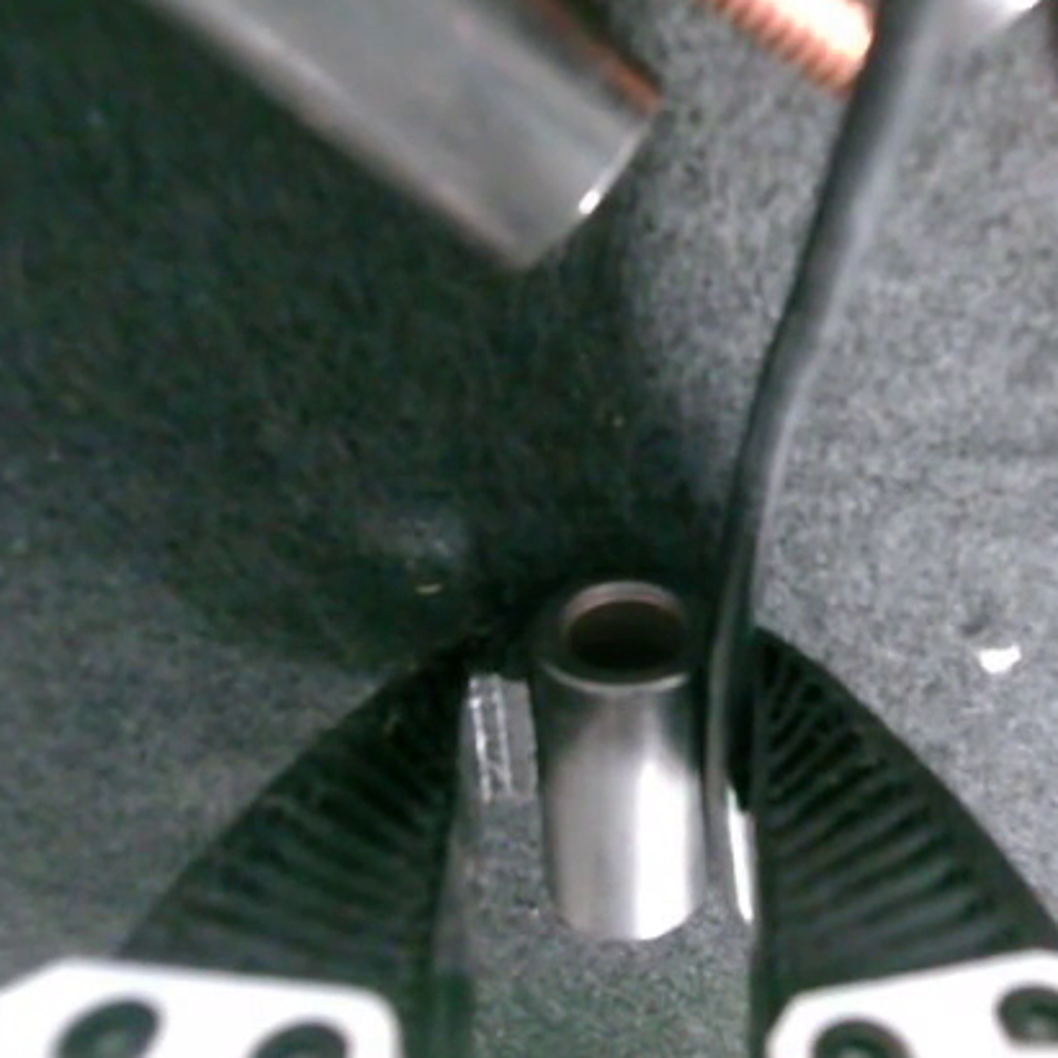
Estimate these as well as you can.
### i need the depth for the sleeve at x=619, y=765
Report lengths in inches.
Its depth is about 4.6 in.

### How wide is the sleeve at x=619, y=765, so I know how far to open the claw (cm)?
Approximately 1.7 cm.

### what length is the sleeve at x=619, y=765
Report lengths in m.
Around 0.042 m, longest side.

